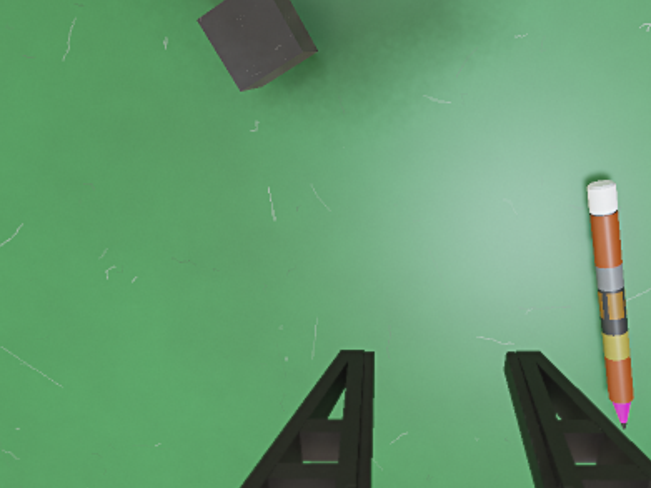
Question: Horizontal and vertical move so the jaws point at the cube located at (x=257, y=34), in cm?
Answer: Left: 5.7 centimetres and up: 3.6 centimetres

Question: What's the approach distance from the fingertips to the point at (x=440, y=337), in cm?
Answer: About 14.1 centimetres

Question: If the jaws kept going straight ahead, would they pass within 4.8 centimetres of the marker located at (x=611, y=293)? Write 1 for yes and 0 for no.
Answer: 0

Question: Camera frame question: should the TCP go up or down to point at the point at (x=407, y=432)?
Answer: Down

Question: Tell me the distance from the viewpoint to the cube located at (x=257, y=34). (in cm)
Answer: About 20.8 centimetres

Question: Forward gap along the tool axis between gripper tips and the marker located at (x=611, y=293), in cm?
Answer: About 12.9 centimetres

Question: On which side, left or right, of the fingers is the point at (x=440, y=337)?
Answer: Right

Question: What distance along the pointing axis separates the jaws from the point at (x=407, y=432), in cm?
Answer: About 13.4 centimetres

